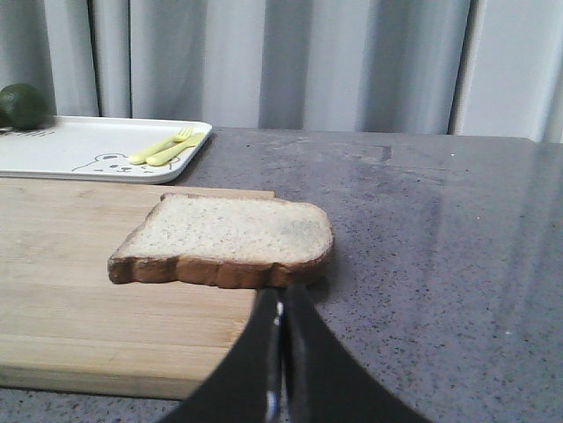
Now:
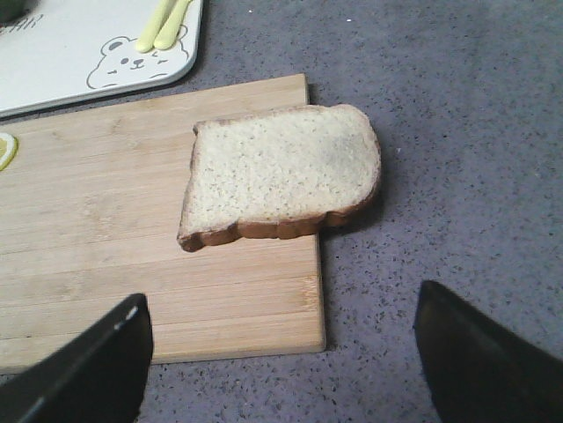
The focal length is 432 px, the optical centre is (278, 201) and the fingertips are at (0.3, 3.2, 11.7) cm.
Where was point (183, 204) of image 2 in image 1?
[127, 237]
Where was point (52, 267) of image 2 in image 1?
out of view
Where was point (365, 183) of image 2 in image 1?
[315, 250]
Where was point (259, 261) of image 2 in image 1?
[189, 300]
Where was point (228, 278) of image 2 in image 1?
[148, 309]
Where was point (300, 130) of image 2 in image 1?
[262, 211]
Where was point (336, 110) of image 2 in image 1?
[298, 205]
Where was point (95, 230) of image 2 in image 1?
[19, 254]
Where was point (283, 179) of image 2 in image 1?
[237, 236]
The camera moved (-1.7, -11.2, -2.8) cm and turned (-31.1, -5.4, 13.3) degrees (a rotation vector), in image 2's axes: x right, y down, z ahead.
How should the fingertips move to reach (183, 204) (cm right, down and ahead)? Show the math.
Match in image 1: (127, 237)
Lens distortion: small
Corrected for the turn = (127, 237) rotated by (31.1, 5.4, -13.3) degrees = (145, 25)
Shift in y = 25 − 204 = -179 px
Pixels from centre = 25 − 201 = -176 px
Depth = (focal length × move down − pixels from centre × move ahead) ÷ shift = (432 × (-11.2) − (-176) × (-2.8)) ÷ (-179) = (-4838.4 − 492.8) ÷ (-179) = -5331.2 ÷ (-179) = 29.8 cm
Right of the camera = (x − centre x) × depth ÷ focal length = (183 − 278) × 29.8 ÷ 432 = -6.6 cm
Down from the camera = (y − centre y) × depth ÷ focal length = (204 − 201) × 29.8 ÷ 432 = 0.2 cm
Offset = (right, down, depth) − fingertips = (-6.6, 0.2, 29.8) − (0.3, 3.2, 11.7) = (-6.9, -3.0, 18.1) cm
Between the fingers? no
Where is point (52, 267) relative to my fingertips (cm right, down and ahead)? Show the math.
Match in image 1: out of view, so can't triangulate
Estimated depth ≈ 31.4 cm
Right of the camera ≈ -16.3 cm
Down from the camera ≈ 4.7 cm
Offset = (right, down, depth) − fingertips = (-16.3, 4.7, 31.4) − (0.3, 3.2, 11.7) = (-16.6, 1.5, 19.7) cm
Between the fingers? no
